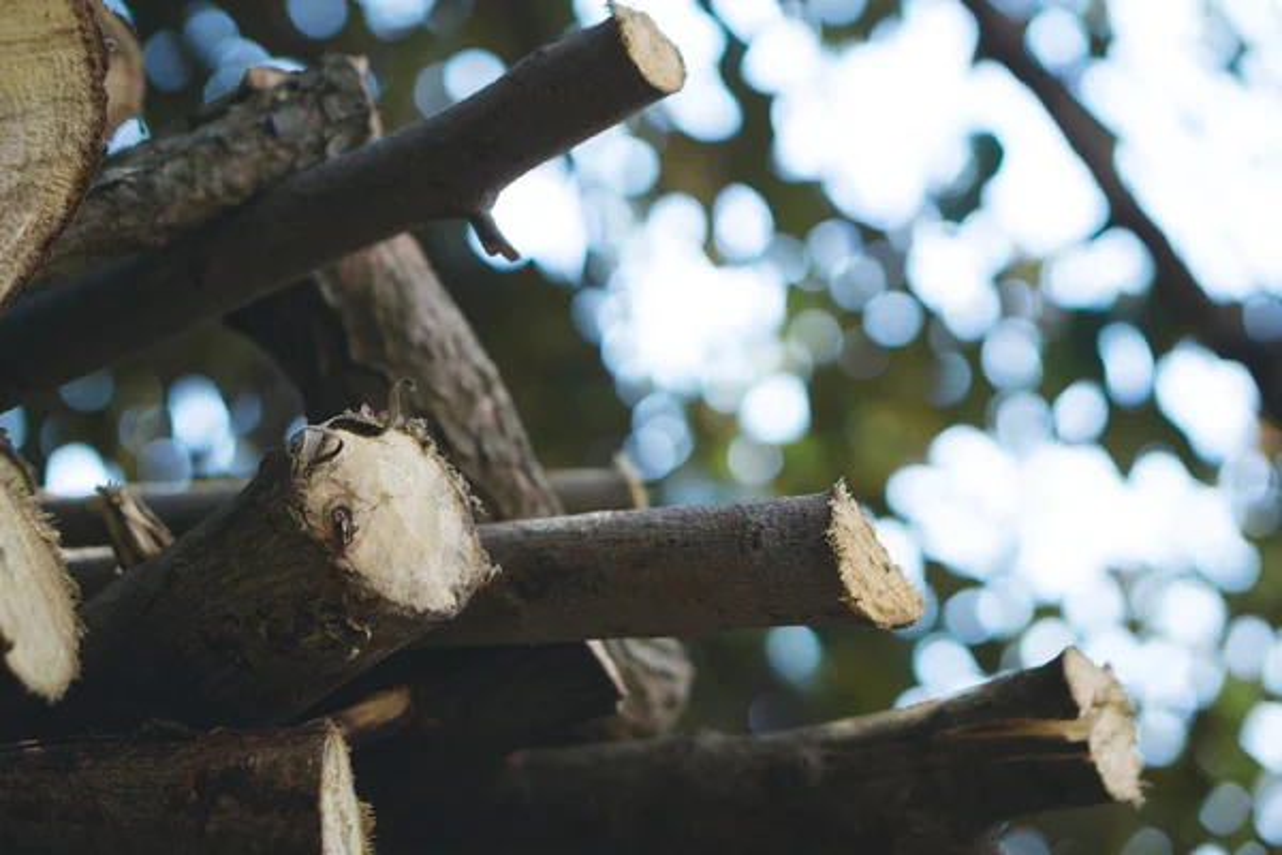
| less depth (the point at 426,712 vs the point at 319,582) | The point at 319,582 |
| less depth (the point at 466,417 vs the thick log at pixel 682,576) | The thick log at pixel 682,576 |
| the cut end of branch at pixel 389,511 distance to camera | 922 millimeters |
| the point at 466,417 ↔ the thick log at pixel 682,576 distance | 417 millimeters |
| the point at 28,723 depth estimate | 1002 millimeters |
